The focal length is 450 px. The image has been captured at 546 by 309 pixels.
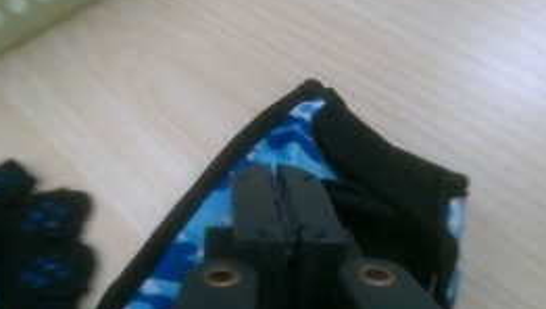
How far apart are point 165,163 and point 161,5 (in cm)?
11.6

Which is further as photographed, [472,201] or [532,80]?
[532,80]

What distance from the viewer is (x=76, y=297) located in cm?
16.0

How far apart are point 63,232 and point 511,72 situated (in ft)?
0.735

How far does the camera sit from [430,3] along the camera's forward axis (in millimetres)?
270

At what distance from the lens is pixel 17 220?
173 mm

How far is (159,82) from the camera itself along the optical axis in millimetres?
232

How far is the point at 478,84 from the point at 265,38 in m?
0.110

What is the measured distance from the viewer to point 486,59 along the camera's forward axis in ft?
0.799

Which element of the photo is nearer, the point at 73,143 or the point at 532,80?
the point at 73,143

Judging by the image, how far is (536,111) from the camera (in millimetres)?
224

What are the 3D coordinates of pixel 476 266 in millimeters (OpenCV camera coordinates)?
(76, 42, 178)

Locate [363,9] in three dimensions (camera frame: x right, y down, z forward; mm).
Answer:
(51, -82, 267)

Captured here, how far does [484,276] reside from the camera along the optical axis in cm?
17.6

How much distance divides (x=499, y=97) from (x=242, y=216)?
0.191 metres

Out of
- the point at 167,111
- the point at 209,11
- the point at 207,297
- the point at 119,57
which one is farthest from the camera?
the point at 209,11

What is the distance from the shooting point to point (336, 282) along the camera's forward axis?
7.0 centimetres

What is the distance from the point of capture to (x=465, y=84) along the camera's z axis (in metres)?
0.233

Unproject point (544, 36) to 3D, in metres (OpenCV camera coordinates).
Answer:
(0.142, -0.062, 0.254)

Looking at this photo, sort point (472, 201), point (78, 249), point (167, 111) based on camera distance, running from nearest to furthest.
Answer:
point (78, 249) < point (472, 201) < point (167, 111)

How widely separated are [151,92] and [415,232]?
15.0 centimetres

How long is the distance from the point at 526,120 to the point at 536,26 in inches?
2.76

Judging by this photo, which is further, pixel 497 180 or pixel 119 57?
pixel 119 57
